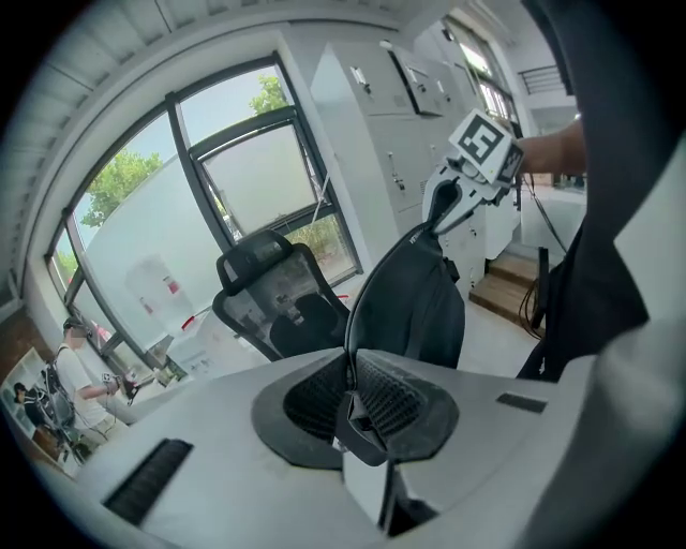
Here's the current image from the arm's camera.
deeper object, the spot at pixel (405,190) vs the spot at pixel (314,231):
The spot at pixel (314,231)
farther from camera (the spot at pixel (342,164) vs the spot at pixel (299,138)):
The spot at pixel (299,138)
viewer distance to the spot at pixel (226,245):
0.989 metres
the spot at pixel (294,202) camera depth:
1.236 metres
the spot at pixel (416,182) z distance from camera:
0.670 metres
